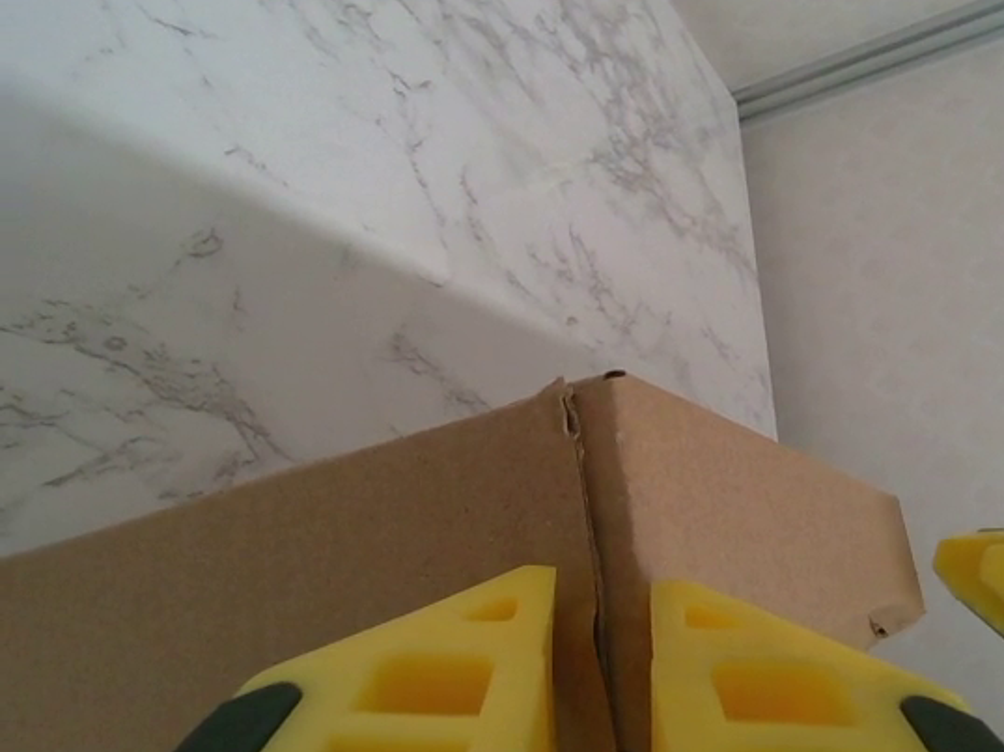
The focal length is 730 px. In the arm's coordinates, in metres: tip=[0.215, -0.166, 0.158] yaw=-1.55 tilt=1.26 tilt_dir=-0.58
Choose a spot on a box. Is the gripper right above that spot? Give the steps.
Box: at (607, 482)
Spot straight below the gripper: (323, 622)
Error right in the picture ≈ -0.002 m
Error up in the picture ≈ 0.017 m
Picture right, in the arm's axes = (cos(yaw), sin(yaw)) = (cos(-1.55), sin(-1.55)) = (0.021, -1.000)
Picture up, in the arm's axes = (-sin(yaw), cos(yaw)) = (1.000, 0.021)
Move = error right · picture right + error up · picture up = -0.002 · (0.021, -1.000) + 0.017 · (1.000, 0.021) = (0.017, 0.002) m
Target = tip + move = (0.215, -0.166) + (0.017, 0.002) = (0.232, -0.164) m
Distance to move = √(0.017² + 0.002²) = 0.017 m
Lined up (within 0.02 m)? 0.017 < 0.02, so yes
